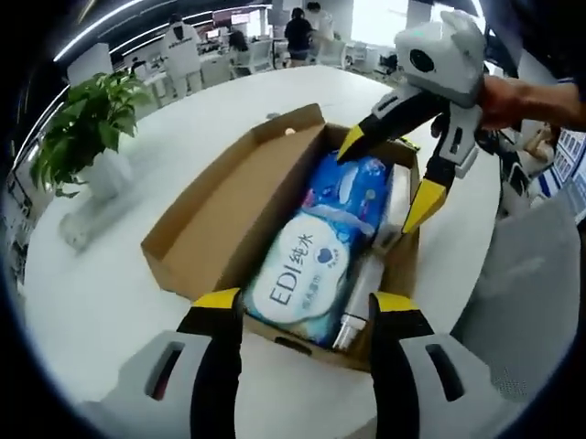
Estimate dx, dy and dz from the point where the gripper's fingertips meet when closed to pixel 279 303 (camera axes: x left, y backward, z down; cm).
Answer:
(1.6, -3.4, 3.0)

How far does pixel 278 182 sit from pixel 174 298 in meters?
0.210

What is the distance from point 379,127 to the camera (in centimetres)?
17.4

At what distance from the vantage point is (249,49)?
193.3 cm

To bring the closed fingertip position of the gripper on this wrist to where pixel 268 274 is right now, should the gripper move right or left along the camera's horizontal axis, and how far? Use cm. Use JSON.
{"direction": "left", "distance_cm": 2.8}

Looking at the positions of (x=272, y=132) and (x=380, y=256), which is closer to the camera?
(x=380, y=256)

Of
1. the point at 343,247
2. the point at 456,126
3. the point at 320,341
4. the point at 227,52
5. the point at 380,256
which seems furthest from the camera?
the point at 227,52

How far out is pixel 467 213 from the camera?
0.288m

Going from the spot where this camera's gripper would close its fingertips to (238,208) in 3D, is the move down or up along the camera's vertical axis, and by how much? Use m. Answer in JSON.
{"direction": "up", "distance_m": 0.055}

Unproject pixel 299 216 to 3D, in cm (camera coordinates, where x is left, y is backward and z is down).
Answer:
(0.2, -20.8, 0.4)

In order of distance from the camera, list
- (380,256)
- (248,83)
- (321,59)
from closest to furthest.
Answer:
1. (380,256)
2. (248,83)
3. (321,59)

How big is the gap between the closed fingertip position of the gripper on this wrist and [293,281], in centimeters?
4.6

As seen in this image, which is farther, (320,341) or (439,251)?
(439,251)

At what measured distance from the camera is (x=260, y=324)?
0.142 metres

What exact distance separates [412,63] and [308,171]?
193 mm

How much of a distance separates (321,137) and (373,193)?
0.115 m

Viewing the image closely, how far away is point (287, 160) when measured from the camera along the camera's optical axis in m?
0.239

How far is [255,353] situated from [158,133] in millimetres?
668

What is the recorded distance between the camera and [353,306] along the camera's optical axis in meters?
0.182

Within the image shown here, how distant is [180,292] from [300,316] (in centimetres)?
10.2

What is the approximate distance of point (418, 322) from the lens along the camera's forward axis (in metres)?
0.065

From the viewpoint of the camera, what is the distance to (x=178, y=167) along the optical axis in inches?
14.18

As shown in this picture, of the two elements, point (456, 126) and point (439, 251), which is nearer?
point (456, 126)

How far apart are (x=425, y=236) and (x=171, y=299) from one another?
386 mm

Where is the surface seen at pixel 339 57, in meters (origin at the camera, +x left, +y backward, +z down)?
(-0.648, -2.497, -2.649)

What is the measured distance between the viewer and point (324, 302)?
158mm

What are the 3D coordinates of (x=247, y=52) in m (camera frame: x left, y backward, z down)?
(0.749, -1.958, -2.230)
